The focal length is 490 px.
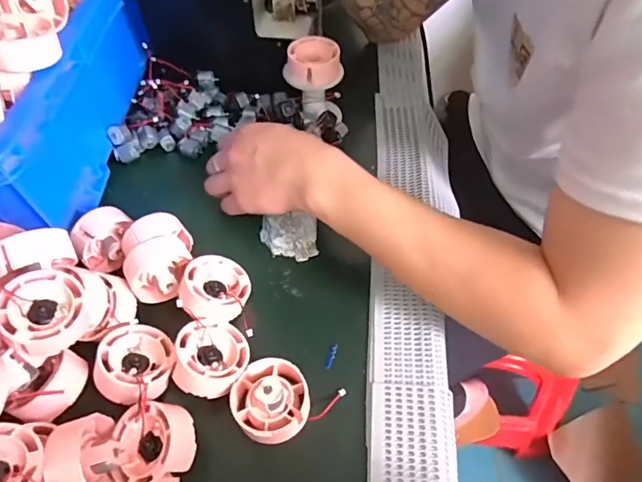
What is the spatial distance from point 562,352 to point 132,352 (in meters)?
0.31

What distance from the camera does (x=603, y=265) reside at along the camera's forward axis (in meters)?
0.29

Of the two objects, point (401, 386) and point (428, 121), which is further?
point (428, 121)

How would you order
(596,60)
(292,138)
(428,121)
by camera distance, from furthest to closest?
(428,121) → (292,138) → (596,60)

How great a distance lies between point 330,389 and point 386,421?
1.88 inches

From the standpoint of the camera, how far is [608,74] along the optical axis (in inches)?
10.20

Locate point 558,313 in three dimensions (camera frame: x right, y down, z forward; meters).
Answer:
(0.155, 0.047, 0.317)

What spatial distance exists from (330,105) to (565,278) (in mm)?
338

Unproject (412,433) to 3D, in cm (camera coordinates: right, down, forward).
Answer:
(6.4, 13.5, 34.0)

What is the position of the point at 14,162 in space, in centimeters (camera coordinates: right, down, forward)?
(-22.6, -5.8, 35.7)

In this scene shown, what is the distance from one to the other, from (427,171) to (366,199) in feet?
0.54

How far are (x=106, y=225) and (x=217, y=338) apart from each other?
5.67 inches

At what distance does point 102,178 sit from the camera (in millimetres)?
472

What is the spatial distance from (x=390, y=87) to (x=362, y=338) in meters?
0.34

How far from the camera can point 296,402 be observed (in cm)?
35.0

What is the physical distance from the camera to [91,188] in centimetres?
46.4

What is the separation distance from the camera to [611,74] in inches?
10.12

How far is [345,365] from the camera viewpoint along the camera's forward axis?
37.9 cm

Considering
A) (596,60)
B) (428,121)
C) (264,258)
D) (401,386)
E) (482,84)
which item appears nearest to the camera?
(596,60)

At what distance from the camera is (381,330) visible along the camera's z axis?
1.289ft

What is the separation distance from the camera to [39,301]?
333 mm

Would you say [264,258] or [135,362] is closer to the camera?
[135,362]

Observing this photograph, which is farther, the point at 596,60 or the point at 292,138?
the point at 292,138
